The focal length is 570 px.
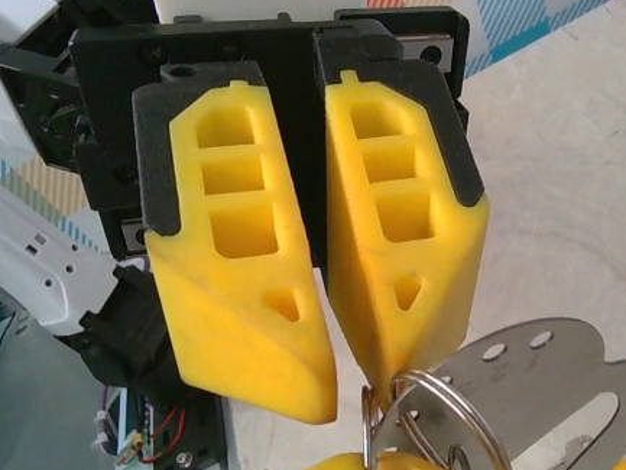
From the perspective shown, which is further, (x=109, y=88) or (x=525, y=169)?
(x=525, y=169)

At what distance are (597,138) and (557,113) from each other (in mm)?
66

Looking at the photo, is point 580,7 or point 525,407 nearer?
point 525,407

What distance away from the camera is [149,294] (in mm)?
500

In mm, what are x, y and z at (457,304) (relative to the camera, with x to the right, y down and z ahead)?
(25, 12, 96)

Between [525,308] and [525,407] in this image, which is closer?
[525,407]

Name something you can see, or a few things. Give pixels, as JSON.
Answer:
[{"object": "keyring", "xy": [473, 418]}]

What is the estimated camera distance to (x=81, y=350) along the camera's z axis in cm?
47.2

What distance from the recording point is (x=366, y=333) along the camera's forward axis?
9.8 cm

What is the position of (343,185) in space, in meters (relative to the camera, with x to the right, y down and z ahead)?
(0.006, -0.009, 0.104)

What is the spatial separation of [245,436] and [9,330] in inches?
18.64

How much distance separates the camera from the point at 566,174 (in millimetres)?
533

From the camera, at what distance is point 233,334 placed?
8.8 cm

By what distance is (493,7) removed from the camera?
73.8cm

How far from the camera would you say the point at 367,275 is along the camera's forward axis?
9.4 cm

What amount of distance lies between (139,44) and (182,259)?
60 millimetres

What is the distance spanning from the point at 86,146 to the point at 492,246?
17.10 inches

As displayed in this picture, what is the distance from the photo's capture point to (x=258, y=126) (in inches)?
4.35
